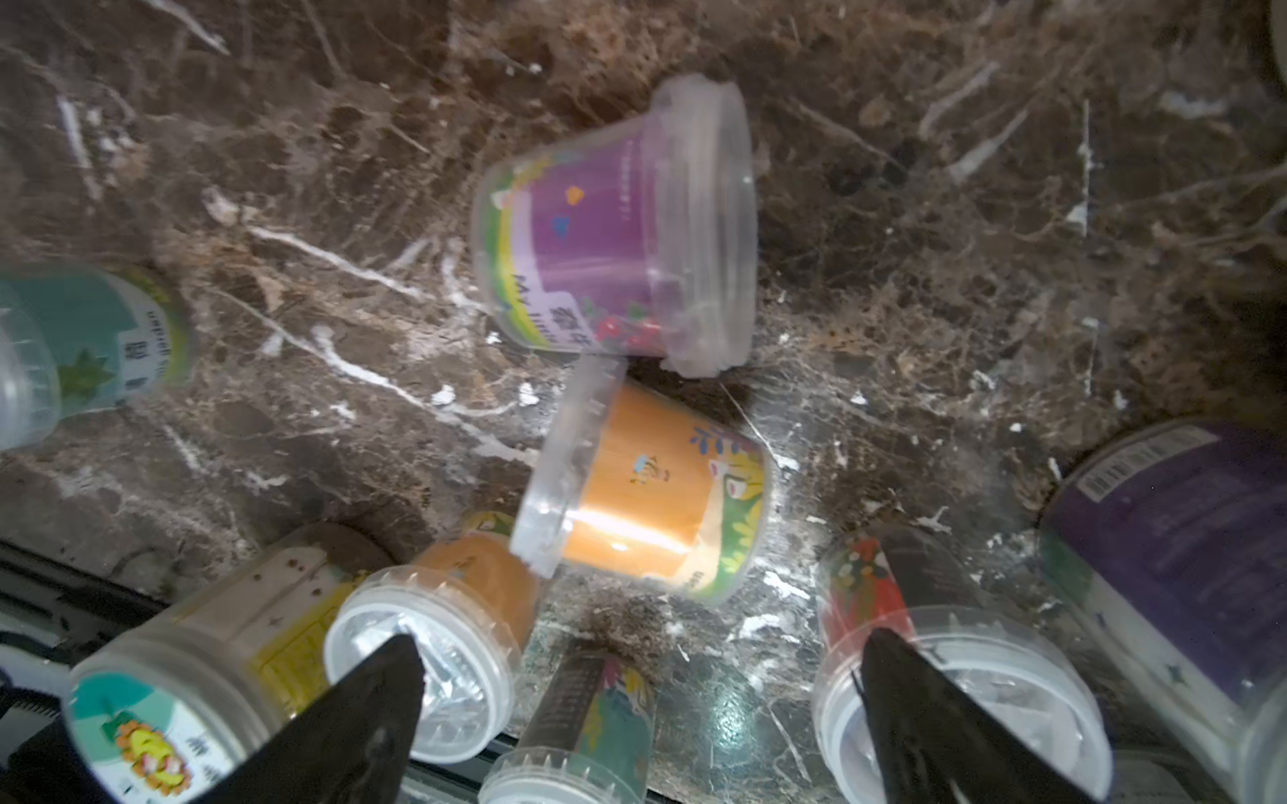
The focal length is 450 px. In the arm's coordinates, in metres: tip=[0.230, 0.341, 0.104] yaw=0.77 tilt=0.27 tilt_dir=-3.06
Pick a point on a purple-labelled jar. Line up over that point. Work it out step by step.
Purple-labelled jar: at (1169, 530)
Going straight down, the gripper lands at: (669, 556)
Gap right in the picture ≈ 0.134 m
Gap up in the picture ≈ 0.010 m
Picture right, in the arm's axes = (cos(yaw), sin(yaw)) = (cos(0.77), sin(0.77)) = (0.718, 0.696)
Picture up, in the arm's axes = (-sin(yaw), cos(yaw)) = (-0.696, 0.718)
Move = gap right × picture right + gap up × picture up = 0.134 × (0.718, 0.696) + 0.010 × (-0.696, 0.718) = (0.089, 0.100) m
Goal = tip + move = (0.230, 0.341) + (0.089, 0.100) = (0.319, 0.441) m
Distance to move = √(0.089² + 0.100²) = 0.134 m
Lined up before moving (within 0.02 m)? 0.134 ≥ 0.02, so no
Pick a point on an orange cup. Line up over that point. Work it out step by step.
Orange cup: at (647, 500)
Going straight down, the gripper lands at: (669, 556)
Gap right in the picture ≈ -0.006 m
Gap up in the picture ≈ 0.015 m
Picture right, in the arm's axes = (cos(yaw), sin(yaw)) = (cos(0.77), sin(0.77)) = (0.718, 0.696)
Picture up, in the arm's axes = (-sin(yaw), cos(yaw)) = (-0.696, 0.718)
Move = gap right × picture right + gap up × picture up = -0.006 × (0.718, 0.696) + 0.015 × (-0.696, 0.718) = (-0.015, 0.007) m
Goal = tip + move = (0.230, 0.341) + (-0.015, 0.007) = (0.215, 0.348) m
Distance to move = √((-0.015)² + 0.007²) = 0.017 m
Lined up before moving (within 0.02 m)? 0.017 < 0.02, so yes
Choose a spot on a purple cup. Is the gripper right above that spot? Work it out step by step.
Purple cup: at (611, 230)
Going straight down, the gripper lands at: (669, 556)
Gap right in the picture ≈ -0.015 m
Gap up in the picture ≈ 0.081 m
Picture right, in the arm's axes = (cos(yaw), sin(yaw)) = (cos(0.77), sin(0.77)) = (0.718, 0.696)
Picture up, in the arm's axes = (-sin(yaw), cos(yaw)) = (-0.696, 0.718)
Move = gap right × picture right + gap up × picture up = -0.015 × (0.718, 0.696) + 0.081 × (-0.696, 0.718) = (-0.067, 0.048) m
Goal = tip + move = (0.230, 0.341) + (-0.067, 0.048) = (0.163, 0.389) m
Distance to move = √((-0.067)² + 0.048²) = 0.082 m
Lined up (within 0.02 m)? 0.082 ≥ 0.02, so no
